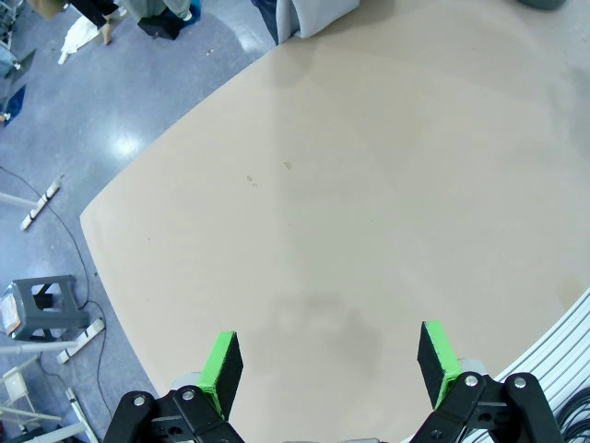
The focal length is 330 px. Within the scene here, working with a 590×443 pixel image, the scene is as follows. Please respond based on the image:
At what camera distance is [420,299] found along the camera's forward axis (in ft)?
1.267

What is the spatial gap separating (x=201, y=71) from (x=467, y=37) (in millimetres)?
1476

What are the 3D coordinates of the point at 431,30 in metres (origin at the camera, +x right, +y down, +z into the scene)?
(0.220, -0.308, 0.433)

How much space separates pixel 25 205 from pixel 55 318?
0.874 metres

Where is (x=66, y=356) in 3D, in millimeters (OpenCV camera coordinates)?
(-1324, 767, 1524)

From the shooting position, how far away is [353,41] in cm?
46.0

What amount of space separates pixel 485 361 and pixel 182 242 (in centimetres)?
45.3

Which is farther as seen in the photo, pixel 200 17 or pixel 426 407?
pixel 200 17

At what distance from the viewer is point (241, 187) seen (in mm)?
464

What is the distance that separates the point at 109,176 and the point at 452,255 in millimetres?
1752

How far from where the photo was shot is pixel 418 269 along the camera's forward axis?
1.288 feet

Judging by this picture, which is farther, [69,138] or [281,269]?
[69,138]

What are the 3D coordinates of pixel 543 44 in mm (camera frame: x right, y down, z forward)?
(423, -305, 385)

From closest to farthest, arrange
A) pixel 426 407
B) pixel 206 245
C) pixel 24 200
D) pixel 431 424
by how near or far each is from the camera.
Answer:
1. pixel 431 424
2. pixel 426 407
3. pixel 206 245
4. pixel 24 200

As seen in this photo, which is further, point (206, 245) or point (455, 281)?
point (206, 245)

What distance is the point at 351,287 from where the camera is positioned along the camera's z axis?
0.408m

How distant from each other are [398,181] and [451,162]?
7.8 cm

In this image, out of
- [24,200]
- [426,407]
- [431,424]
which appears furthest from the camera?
[24,200]

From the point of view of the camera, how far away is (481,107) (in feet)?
1.313

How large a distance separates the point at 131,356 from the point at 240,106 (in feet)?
4.813

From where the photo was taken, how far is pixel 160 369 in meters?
0.453

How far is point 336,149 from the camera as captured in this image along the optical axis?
44.0 centimetres

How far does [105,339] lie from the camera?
1492mm
